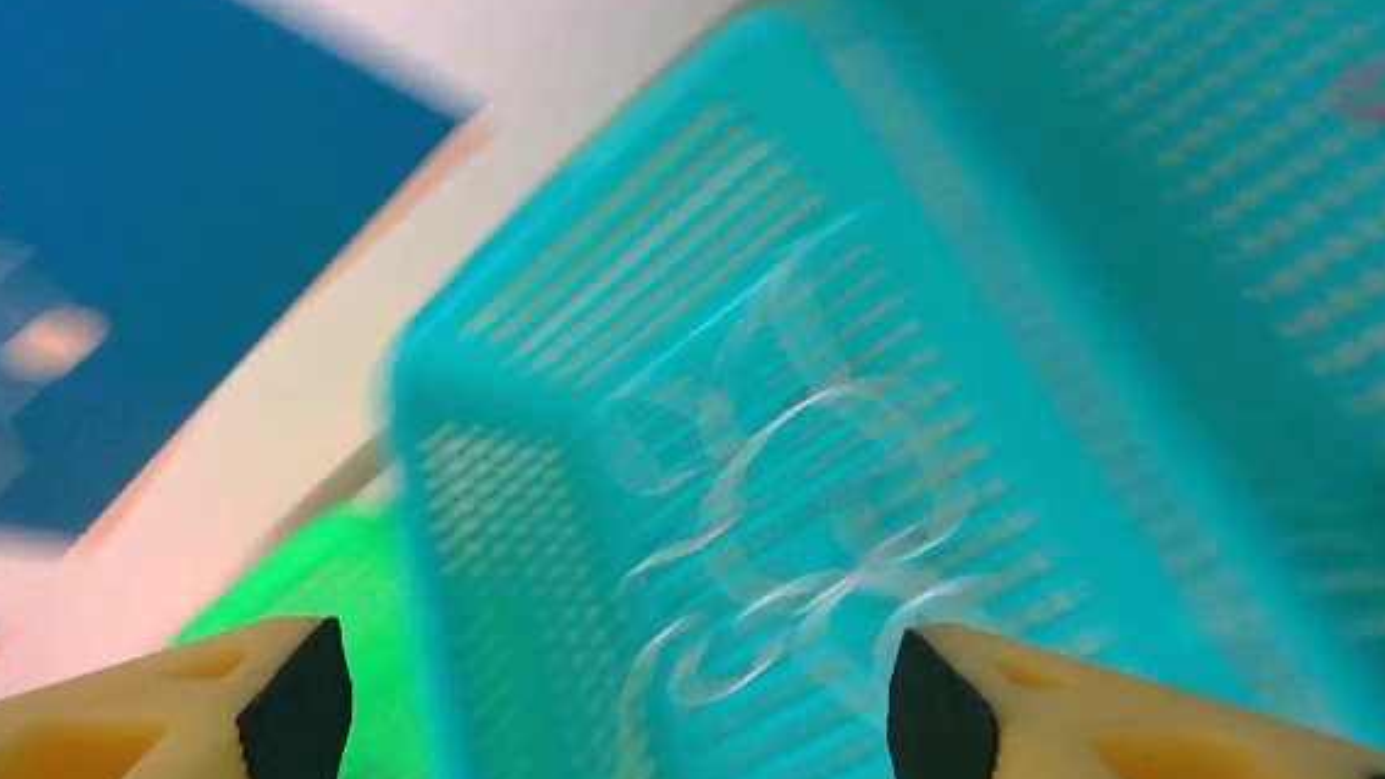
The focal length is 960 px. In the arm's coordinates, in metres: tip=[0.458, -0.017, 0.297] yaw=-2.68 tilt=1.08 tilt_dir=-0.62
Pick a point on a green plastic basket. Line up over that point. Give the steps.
Green plastic basket: pixel (335, 567)
Going straight down, the gripper lands at: (1239, 729)
Offset right in the image: about -0.366 m
Offset up in the image: about 0.078 m
Image right, in the arm's axes = (cos(yaw), sin(yaw)) = (cos(-2.68), sin(-2.68)) = (-0.895, -0.445)
Image up, in the arm's axes = (-sin(yaw), cos(yaw)) = (0.445, -0.895)
Move = offset right * image right + offset up * image up = -0.366 * (-0.895, -0.445) + 0.078 * (0.445, -0.895) = (0.362, 0.093) m
Goal = tip + move = (0.458, -0.017) + (0.362, 0.093) = (0.820, 0.076) m
Distance to move = sqrt(0.362^2 + 0.093^2) = 0.374 m
Lined up to begin with (within 0.02 m)? 0.374 >= 0.02, so no
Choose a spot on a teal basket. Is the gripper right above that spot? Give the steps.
Teal basket: pixel (1085, 394)
Going straight down, the gripper lands at: (1239, 729)
Offset right in the image: about 0.003 m
Offset up in the image: about 0.076 m
Image right, in the arm's axes = (cos(yaw), sin(yaw)) = (cos(-2.68), sin(-2.68)) = (-0.895, -0.445)
Image up, in the arm's axes = (-sin(yaw), cos(yaw)) = (0.445, -0.895)
Move = offset right * image right + offset up * image up = 0.003 * (-0.895, -0.445) + 0.076 * (0.445, -0.895) = (0.031, -0.069) m
Goal = tip + move = (0.458, -0.017) + (0.031, -0.069) = (0.489, -0.086) m
Distance to move = sqrt(0.031^2 + (-0.069)^2) = 0.076 m
Lined up (within 0.02 m)? 0.076 >= 0.02, so no
